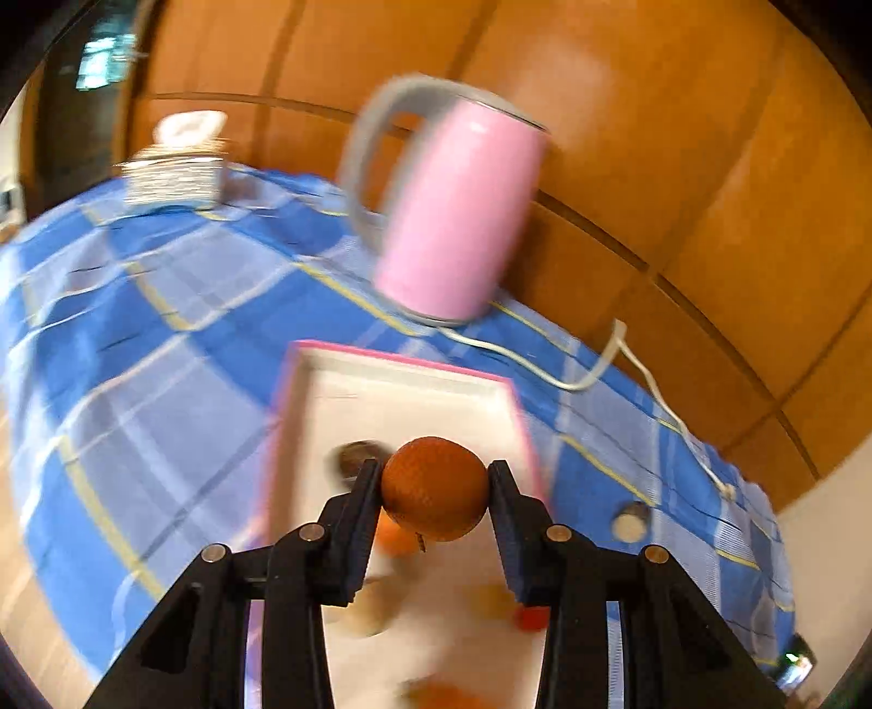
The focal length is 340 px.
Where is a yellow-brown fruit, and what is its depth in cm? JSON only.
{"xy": [434, 483], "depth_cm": 10.0}
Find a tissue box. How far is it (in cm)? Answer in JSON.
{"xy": [192, 190], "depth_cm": 34.1}
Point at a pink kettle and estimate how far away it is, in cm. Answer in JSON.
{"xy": [461, 188], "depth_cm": 25.3}
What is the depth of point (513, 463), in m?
0.257
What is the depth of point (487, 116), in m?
0.209
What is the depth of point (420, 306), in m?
0.334
